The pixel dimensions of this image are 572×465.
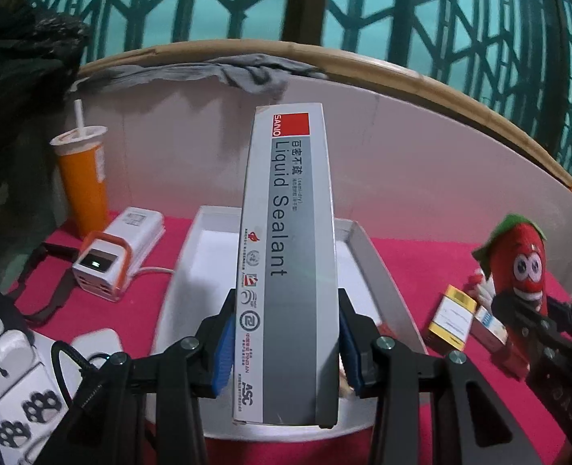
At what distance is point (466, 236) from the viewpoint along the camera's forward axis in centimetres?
46.8

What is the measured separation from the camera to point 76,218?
27.5 cm

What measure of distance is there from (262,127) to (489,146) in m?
0.492

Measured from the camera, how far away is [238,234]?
385mm

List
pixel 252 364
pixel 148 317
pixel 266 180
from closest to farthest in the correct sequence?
pixel 252 364 < pixel 266 180 < pixel 148 317

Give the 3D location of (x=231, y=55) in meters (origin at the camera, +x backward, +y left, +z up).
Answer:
(-0.287, 0.079, 0.255)

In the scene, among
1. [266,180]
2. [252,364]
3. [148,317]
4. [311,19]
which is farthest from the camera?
[311,19]

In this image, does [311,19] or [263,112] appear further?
[311,19]

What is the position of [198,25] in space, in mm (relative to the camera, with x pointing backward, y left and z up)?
(-394, 201, 472)

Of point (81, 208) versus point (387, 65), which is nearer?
point (81, 208)

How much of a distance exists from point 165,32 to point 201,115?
338 millimetres

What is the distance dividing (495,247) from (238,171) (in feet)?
1.123

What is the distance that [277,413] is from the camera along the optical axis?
0.074m

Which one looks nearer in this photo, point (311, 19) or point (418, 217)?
point (311, 19)

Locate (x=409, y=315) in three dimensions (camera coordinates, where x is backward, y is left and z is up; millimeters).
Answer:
(-243, -139, -94)

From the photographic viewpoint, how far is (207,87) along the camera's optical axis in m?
0.296

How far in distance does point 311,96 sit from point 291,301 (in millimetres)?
312

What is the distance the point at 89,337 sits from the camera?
0.581ft

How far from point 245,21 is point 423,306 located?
2.162 ft

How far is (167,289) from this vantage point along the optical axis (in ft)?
0.898

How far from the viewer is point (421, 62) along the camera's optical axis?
1.518 ft

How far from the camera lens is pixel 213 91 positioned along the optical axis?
300 mm
